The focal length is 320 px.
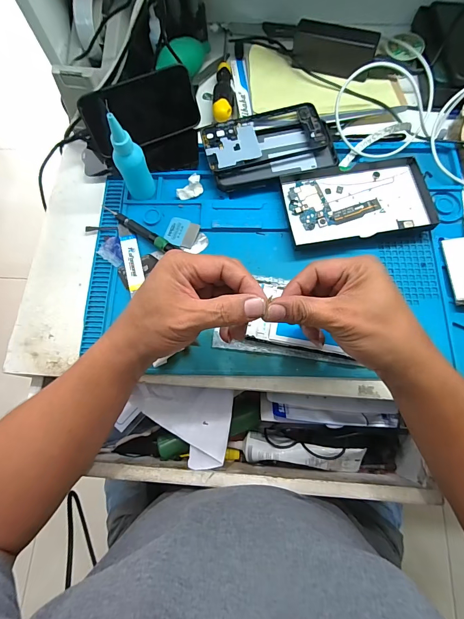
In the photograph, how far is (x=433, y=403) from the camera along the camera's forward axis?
25.9 centimetres

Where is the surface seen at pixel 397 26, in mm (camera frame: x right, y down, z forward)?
(270, -461, 528)

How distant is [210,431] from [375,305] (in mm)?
244

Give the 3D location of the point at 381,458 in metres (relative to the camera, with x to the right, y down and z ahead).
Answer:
(0.187, 0.187, 0.407)

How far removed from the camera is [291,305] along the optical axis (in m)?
0.268

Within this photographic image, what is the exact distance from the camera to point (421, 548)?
3.250 ft

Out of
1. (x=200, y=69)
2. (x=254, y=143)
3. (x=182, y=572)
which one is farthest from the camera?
(x=200, y=69)

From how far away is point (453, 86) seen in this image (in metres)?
0.447

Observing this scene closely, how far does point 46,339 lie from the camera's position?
1.285 ft

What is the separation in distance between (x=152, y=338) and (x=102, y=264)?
19.6 centimetres

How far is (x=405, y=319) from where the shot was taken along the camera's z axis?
0.843 feet

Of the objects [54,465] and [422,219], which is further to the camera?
[422,219]

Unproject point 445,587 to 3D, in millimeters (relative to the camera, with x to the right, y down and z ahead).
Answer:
(615, 799, 933)

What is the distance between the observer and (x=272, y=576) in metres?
0.259

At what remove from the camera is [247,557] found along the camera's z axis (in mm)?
270

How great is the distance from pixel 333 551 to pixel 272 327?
21.5 centimetres

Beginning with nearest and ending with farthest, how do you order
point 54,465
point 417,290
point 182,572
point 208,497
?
point 182,572
point 54,465
point 208,497
point 417,290

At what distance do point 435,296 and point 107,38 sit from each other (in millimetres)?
539

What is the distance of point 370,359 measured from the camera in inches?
10.43

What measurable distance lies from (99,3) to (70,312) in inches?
15.76

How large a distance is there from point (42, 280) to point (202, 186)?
242 mm

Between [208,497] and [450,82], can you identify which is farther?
[450,82]

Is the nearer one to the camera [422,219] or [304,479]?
[304,479]
